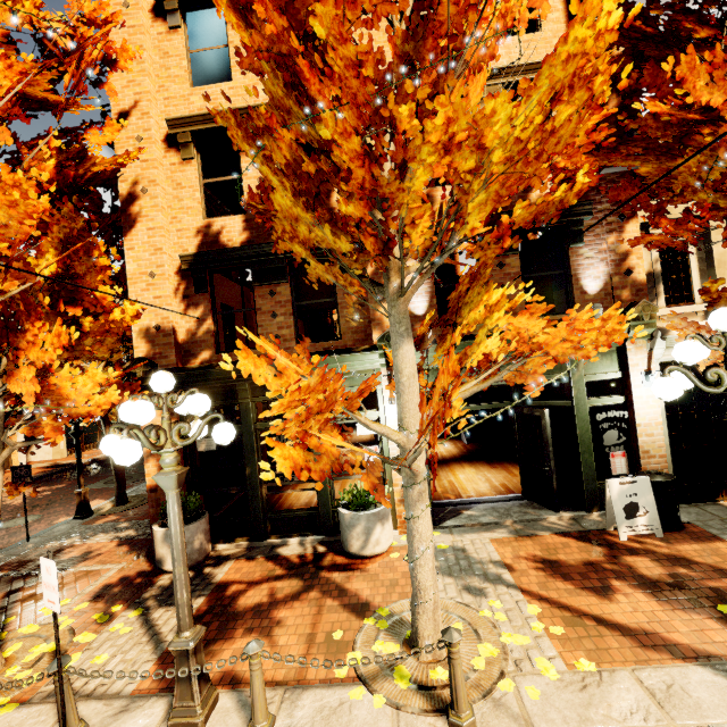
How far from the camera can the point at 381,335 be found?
24.2 feet

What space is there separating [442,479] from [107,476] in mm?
15838

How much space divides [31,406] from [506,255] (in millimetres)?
8106

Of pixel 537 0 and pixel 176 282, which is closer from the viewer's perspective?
pixel 537 0

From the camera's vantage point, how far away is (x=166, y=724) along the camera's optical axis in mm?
3828

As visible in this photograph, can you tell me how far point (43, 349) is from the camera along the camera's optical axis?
14.4ft

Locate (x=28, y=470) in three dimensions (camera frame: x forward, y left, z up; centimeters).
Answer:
(943, 868, -278)

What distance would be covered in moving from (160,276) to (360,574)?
23.6 feet

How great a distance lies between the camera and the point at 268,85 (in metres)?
3.77

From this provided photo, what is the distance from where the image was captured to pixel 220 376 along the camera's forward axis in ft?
25.4

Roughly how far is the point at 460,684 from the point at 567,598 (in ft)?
8.46

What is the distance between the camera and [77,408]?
16.8 feet

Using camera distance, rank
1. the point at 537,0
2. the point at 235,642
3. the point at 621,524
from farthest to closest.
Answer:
the point at 621,524
the point at 235,642
the point at 537,0

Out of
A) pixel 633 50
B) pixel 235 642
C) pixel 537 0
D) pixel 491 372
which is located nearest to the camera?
pixel 537 0

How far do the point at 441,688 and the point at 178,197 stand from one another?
9.70 metres

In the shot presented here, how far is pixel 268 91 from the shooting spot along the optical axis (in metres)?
3.87

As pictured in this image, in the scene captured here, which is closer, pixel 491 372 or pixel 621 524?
pixel 491 372

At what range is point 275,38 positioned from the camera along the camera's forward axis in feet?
9.78

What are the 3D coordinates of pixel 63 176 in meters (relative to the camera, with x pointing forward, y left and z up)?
(6.24, 5.16, 3.21)

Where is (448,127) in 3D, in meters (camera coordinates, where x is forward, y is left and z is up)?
(2.81, -0.65, 1.82)

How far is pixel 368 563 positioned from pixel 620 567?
160 inches

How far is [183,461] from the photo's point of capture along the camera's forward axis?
796 cm

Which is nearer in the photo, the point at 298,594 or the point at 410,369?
the point at 410,369
